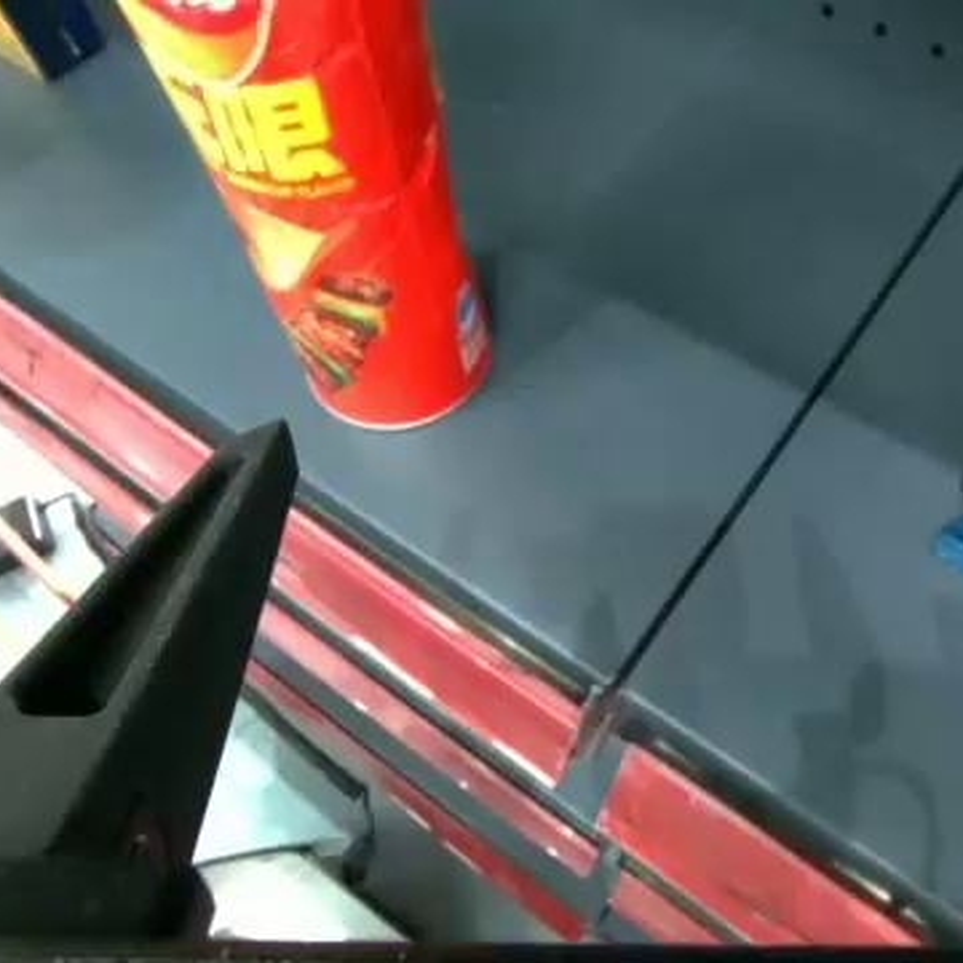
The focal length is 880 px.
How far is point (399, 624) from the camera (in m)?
0.288
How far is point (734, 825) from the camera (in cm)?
23.6
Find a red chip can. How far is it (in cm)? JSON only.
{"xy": [295, 76], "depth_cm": 17.9}
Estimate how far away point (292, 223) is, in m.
0.217
